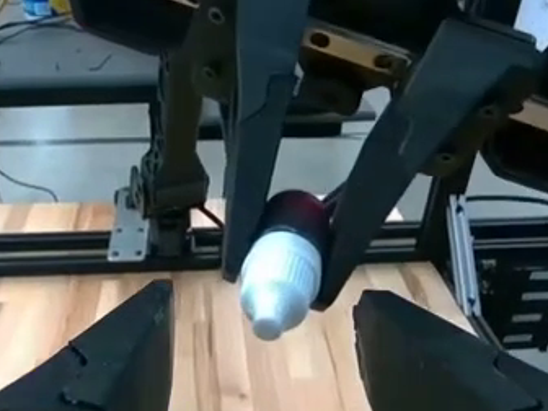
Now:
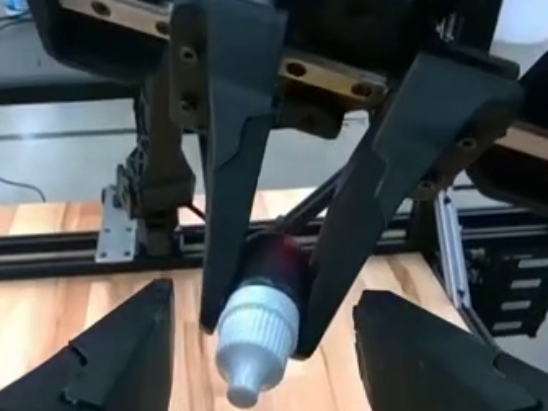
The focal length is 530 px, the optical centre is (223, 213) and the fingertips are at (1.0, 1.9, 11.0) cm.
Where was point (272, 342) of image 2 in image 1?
[297, 281]
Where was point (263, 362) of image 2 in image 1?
[288, 300]
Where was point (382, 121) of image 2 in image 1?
[405, 87]
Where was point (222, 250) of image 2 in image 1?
[246, 201]
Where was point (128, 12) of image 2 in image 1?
out of view
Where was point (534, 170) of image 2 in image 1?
out of view
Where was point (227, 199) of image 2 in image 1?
[253, 148]
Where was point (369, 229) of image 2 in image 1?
[390, 189]
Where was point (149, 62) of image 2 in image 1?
[174, 39]
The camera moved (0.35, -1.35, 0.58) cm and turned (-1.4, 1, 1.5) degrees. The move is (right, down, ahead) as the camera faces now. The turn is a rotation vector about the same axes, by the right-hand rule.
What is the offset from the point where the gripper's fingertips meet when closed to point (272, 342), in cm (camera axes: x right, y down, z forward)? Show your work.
In image 1: (297, 281)
Lens distortion: small
Corrected for the turn = (297, 281) rotated by (1.4, -1, -1.5) degrees = (289, 266)
Disparity in y = 266 - 342 = -76 px
Pixels from centre = 266 - 213 = 53 px
Depth = (focal length × move down - pixels from centre × move ahead) / disparity = (530 × (-1.35) - 53 × 0.58) / (-76) = (-715.5 - 30.74) / (-76) = -746.24 / (-76) = 9.8 cm
Right of the camera = (x - centre x) × depth / focal length = (272 - 223) × 9.8 / 530 = 0.9 cm
Down from the camera = (y - centre y) × depth / focal length = (342 - 213) × 9.8 / 530 = 2.4 cm
Offset = (right, down, depth) - fingertips = (0.9, 2.4, 9.8) - (1.0, 1.9, 11.0) = (-0.1, 0.5, -1.2) cm
Would closing now pinch that exact spot? yes
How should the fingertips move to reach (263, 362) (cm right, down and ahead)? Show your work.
In image 1: (288, 300)
Lens distortion: small
Corrected for the turn = (288, 300) rotated by (1.4, -1, -1.5) degrees = (280, 285)
Disparity in y = 285 - 362 = -77 px
Pixels from centre = 285 - 213 = 72 px
Depth = (focal length × move down - pixels from centre × move ahead) / disparity = (530 × (-1.35) - 72 × 0.58) / (-77) = (-715.5 - 41.76) / (-77) = -757.26 / (-77) = 9.8 cm
Right of the camera = (x - centre x) × depth / focal length = (263 - 223) × 9.8 / 530 = 0.7 cm
Down from the camera = (y - centre y) × depth / focal length = (362 - 213) × 9.8 / 530 = 2.8 cm
Offset = (right, down, depth) - fingertips = (0.7, 2.8, 9.8) - (1.0, 1.9, 11.0) = (-0.3, 0.9, -1.2) cm
Would closing now pinch that exact spot? yes
